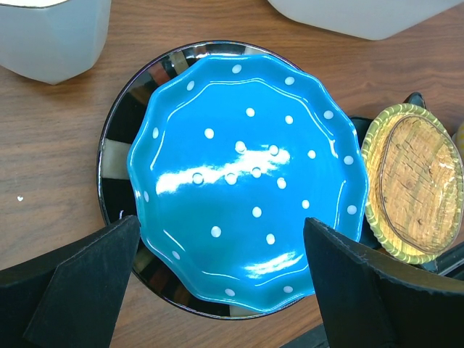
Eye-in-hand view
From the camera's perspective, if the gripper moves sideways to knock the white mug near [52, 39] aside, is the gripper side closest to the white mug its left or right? left
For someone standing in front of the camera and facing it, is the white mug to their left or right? right
